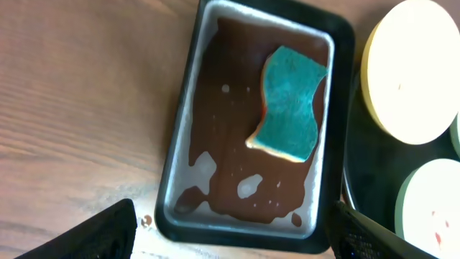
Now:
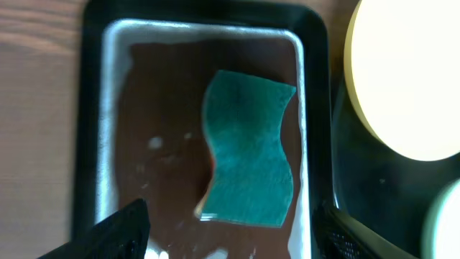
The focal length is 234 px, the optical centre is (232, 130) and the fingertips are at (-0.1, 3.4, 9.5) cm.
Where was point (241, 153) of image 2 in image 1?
[288, 104]
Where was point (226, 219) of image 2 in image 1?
[270, 148]
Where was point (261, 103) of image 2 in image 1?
[305, 74]
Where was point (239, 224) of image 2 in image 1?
[277, 155]
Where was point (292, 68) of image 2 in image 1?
[324, 60]
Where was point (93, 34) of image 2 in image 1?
[202, 7]
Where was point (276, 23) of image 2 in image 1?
[320, 26]
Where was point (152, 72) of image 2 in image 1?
[230, 39]
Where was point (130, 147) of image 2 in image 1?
[208, 87]
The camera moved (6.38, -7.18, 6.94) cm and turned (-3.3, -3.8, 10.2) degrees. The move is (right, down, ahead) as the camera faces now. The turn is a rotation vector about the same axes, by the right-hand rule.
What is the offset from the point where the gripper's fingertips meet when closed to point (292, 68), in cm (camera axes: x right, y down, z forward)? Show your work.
Same point in image 1: (324, 60)
Lens distortion: small
Without the rotation = (324, 60) rotated by (3.3, 3.8, -10.2) degrees = (329, 25)
Parallax in y = 25 − 68 = -43 px
Pixels from centre = 25 − 130 = -105 px
Depth = (focal length × move down − pixels from centre × move ahead) / parallax = (234 × (-7.18) − (-105) × 6.94) / (-43) = (-1680.12 − (-728.7)) / (-43) = -951.42 / (-43) = 22.1 cm
Right of the camera = (x − centre x) × depth / focal length = (292 − 232) × 22.1 / 234 = 5.7 cm
Down from the camera = (y − centre y) × depth / focal length = (68 − 130) × 22.1 / 234 = -5.9 cm
From the fingertips = (right, down, depth) − fingertips = (5.7, -5.9, 22.1) − (-0.1, 3.4, 9.5) = (5.8, -9.3, 12.6) cm
Between the fingers? no
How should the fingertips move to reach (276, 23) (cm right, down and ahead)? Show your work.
Same point in image 1: (320, 26)
Lens distortion: small
Without the rotation = (320, 26) rotated by (3.3, 3.8, -10.2) degrees = (319, -10)
Parallax in x = 319 − 276 = 43 px
Pixels from centre = 319 − 232 = 87 px
Depth = (focal length × move right − pixels from centre × move ahead) / parallax = (234 × 6.38 − 87 × 6.94) / 43 = (1492.92 − 603.78) / 43 = 889.14 / 43 = 20.7 cm
Right of the camera = (x − centre x) × depth / focal length = (276 − 232) × 20.7 / 234 = 3.9 cm
Down from the camera = (y − centre y) × depth / focal length = (23 − 130) × 20.7 / 234 = -9.5 cm
From the fingertips = (right, down, depth) − fingertips = (3.9, -9.5, 20.7) − (-0.1, 3.4, 9.5) = (4.0, -12.9, 11.2) cm
Between the fingers? no
